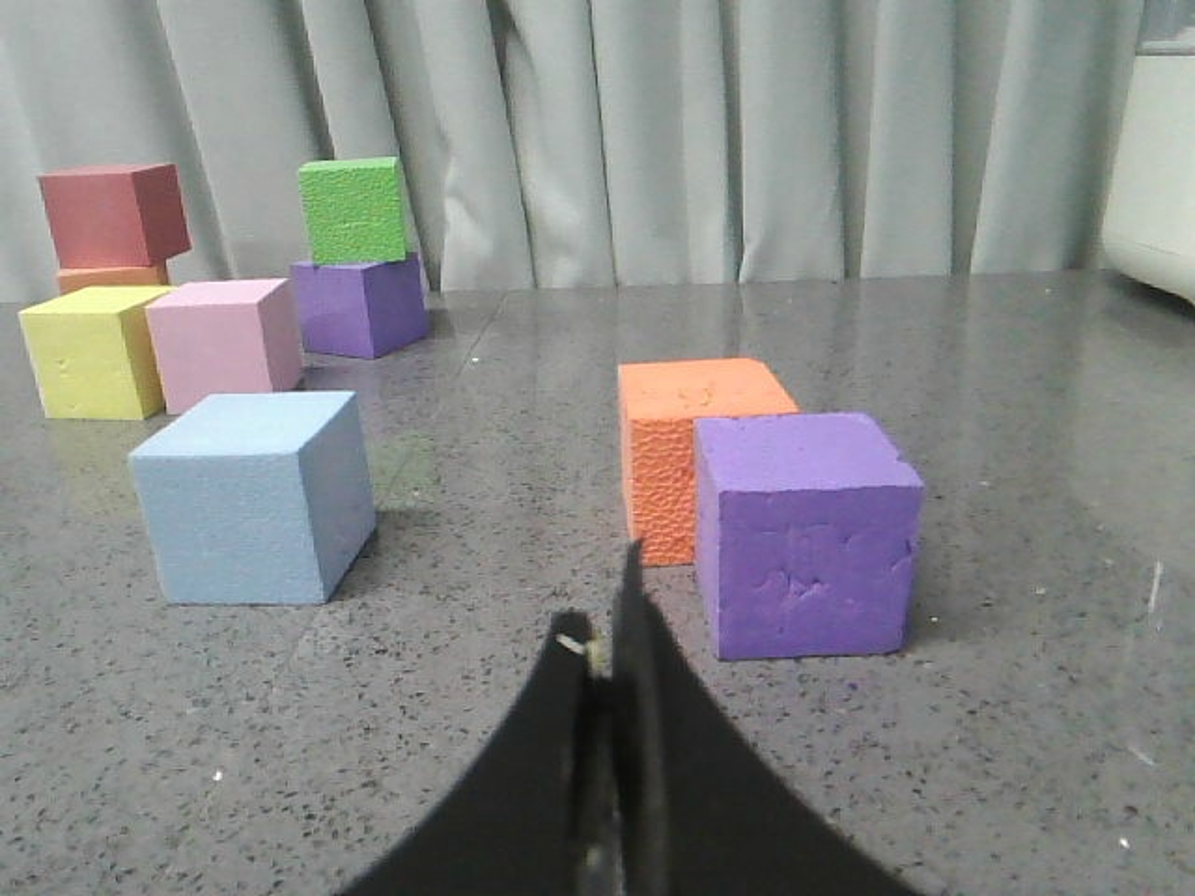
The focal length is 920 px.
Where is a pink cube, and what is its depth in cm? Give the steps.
Location: (226, 336)
Edge pixels: (155, 355), (297, 323)
Apparent size = √((297 − 155)² + (355 − 323)²) = 146 px
Real size ≈ 8.0 cm
Distance from the camera = focal length × real size ÷ apparent size = 920 × 8.0 ÷ 146 = 50.4 cm
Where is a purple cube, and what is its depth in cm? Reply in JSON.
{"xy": [807, 495], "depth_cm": 26.4}
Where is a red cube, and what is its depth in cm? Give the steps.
Location: (114, 215)
Edge pixels: (111, 165), (118, 265)
Apparent size = √((118 − 111)² + (265 − 165)²) = 100 px
Real size ≈ 6.3 cm
Distance from the camera = focal length × real size ÷ apparent size = 920 × 6.3 ÷ 100 = 58.0 cm
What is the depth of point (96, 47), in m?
0.723
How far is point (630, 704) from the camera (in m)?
0.090
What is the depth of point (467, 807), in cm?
7.3
